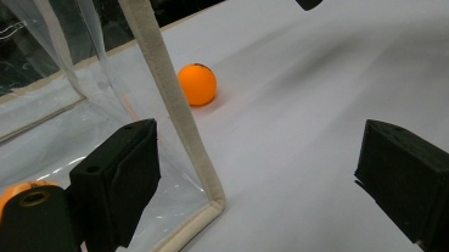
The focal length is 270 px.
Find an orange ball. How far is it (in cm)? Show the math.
Location: (196, 78)
Edge pixels: (191, 65), (207, 103)
Span in pixels = √((207 - 191)² + (103 - 65)²) = 41 px
Physical span ≈ 3.9 cm
Distance = focal length · physical span / span in pixels = 270 · 3.9 / 41 = 25.7 cm
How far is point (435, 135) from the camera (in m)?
0.189
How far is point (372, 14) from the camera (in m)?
0.392
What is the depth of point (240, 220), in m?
0.159
